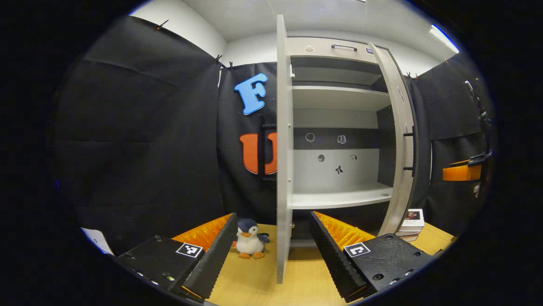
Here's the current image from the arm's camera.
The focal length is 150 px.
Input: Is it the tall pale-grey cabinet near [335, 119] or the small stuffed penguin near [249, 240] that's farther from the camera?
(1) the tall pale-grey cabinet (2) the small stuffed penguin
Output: (1)
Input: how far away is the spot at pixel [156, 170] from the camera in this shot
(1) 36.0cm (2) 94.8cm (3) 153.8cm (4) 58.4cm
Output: (4)
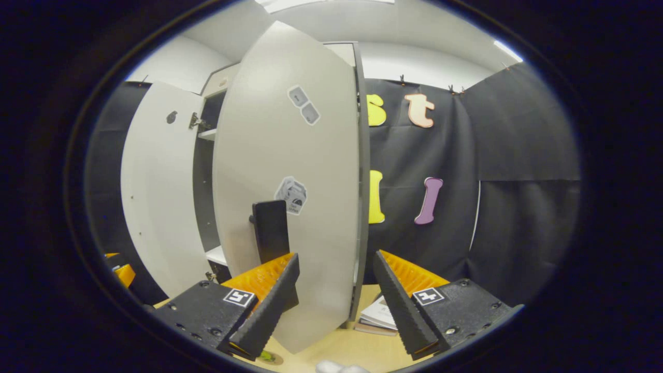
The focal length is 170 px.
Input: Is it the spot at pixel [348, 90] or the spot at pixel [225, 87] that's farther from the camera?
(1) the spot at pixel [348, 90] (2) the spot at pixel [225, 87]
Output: (2)
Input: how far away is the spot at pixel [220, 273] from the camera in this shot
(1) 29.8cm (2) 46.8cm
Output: (2)
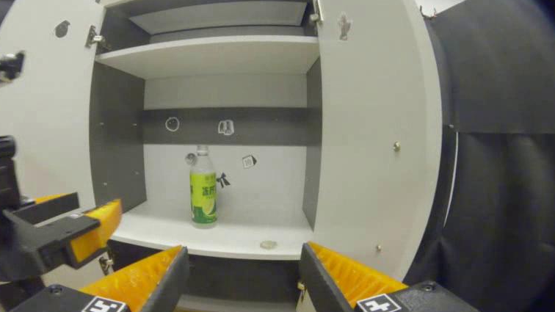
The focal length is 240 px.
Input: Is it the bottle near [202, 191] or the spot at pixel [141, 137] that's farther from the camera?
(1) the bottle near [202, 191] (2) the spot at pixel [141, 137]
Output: (2)
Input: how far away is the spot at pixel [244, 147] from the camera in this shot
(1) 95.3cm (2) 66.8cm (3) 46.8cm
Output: (2)
